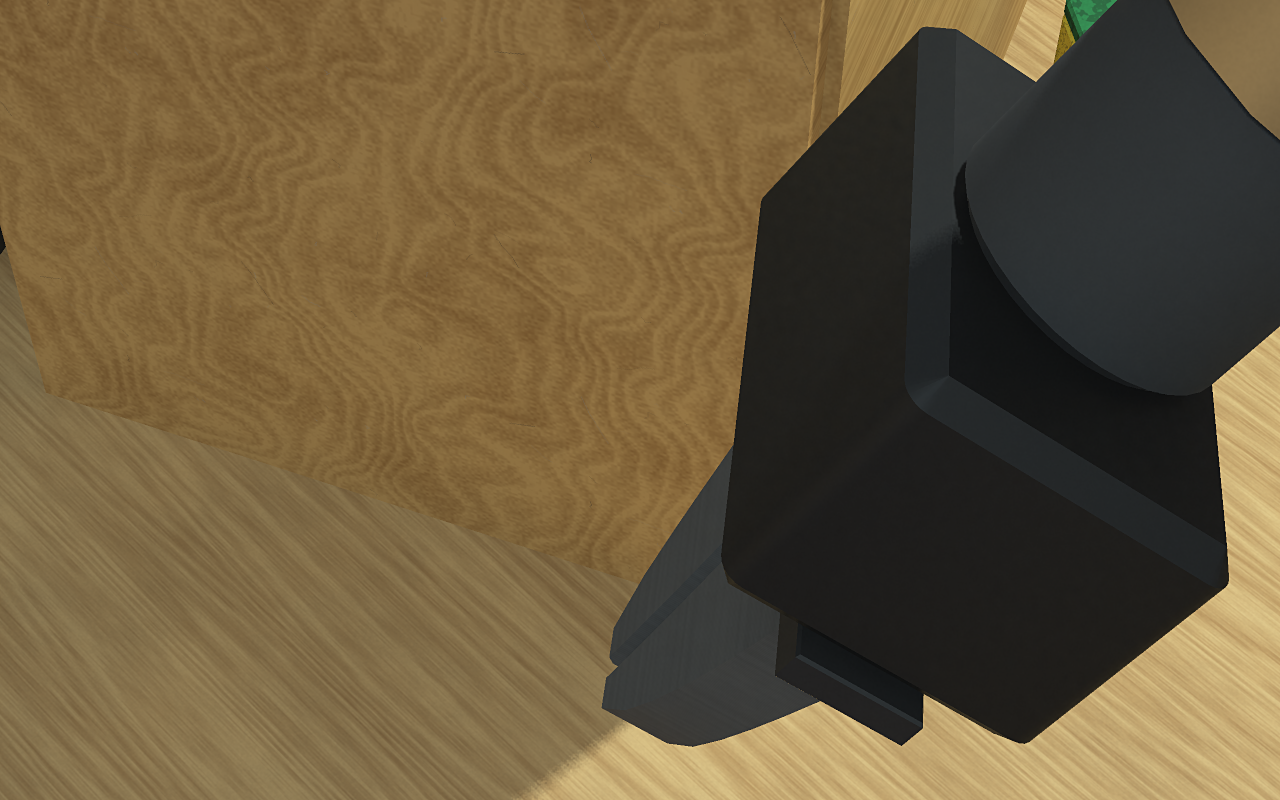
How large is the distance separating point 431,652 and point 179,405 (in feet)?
0.320

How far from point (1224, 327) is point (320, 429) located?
14.18 inches

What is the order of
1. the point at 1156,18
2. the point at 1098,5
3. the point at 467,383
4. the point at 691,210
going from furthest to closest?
the point at 1098,5 → the point at 467,383 → the point at 691,210 → the point at 1156,18

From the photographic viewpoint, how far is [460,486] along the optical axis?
68.3 centimetres

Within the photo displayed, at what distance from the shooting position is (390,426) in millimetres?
673

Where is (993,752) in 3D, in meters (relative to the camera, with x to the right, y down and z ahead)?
(0.088, 0.088, 0.660)

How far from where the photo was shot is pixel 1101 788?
65.4 cm

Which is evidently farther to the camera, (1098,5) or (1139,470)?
(1098,5)

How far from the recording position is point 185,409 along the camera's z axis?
70.3 cm

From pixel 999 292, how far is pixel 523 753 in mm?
313

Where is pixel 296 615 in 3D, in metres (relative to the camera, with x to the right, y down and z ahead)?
(-0.088, 0.055, 0.681)

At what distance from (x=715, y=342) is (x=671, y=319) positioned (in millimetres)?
11

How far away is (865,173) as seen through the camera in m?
0.405

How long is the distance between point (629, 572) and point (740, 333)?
0.114 meters

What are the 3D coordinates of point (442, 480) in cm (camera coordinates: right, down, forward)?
(-5.1, 2.1, 68.4)

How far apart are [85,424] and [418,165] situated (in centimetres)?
17.4

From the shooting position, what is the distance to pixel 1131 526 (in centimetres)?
36.2

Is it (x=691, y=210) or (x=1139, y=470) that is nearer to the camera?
(x=1139, y=470)

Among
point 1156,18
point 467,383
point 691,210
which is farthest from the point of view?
point 467,383

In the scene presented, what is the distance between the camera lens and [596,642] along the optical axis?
0.678 m

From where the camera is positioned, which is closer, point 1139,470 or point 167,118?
point 1139,470

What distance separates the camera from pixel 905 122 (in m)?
0.401

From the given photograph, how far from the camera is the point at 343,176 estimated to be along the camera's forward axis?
60.0 cm
